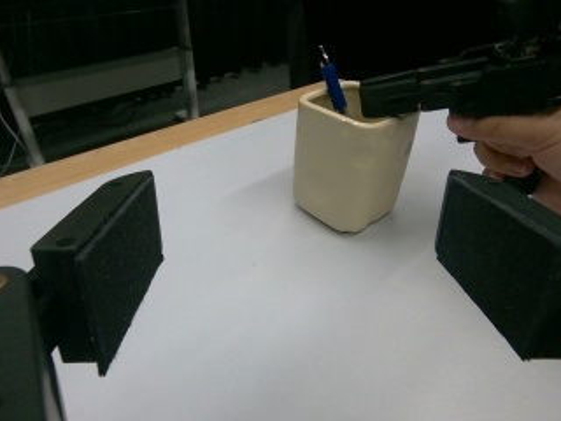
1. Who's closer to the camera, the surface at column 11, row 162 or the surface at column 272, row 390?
The surface at column 272, row 390.
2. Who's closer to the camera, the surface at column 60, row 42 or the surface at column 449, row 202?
The surface at column 449, row 202.
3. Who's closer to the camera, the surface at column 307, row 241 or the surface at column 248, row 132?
The surface at column 307, row 241.
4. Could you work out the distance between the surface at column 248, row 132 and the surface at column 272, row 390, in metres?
0.356 m.
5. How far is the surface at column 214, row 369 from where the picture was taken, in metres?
0.239 m.
